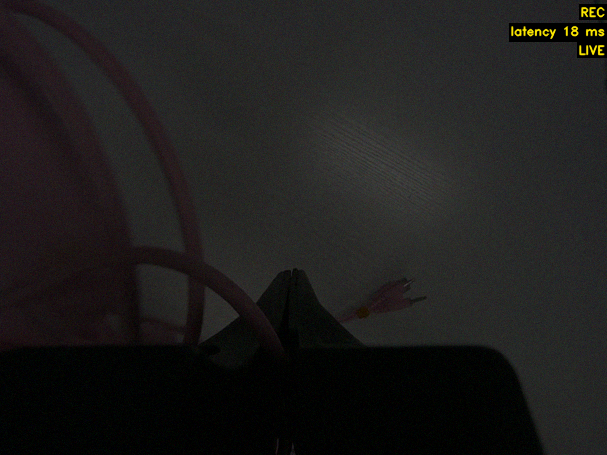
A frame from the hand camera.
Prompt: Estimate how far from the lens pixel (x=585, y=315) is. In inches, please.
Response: It's roughly 15 inches from the lens.

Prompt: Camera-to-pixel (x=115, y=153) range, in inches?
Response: Estimated at 13 inches.

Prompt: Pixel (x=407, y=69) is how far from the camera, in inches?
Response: The depth is 14 inches.

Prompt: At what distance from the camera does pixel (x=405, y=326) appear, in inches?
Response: Its depth is about 14 inches.

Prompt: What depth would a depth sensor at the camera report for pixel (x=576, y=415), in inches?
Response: Maybe 15 inches.

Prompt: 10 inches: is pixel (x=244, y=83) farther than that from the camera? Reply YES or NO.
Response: YES

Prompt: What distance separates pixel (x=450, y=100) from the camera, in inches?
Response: About 14 inches.

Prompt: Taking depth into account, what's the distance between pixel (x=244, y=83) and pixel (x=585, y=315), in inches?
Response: Approximately 16 inches.

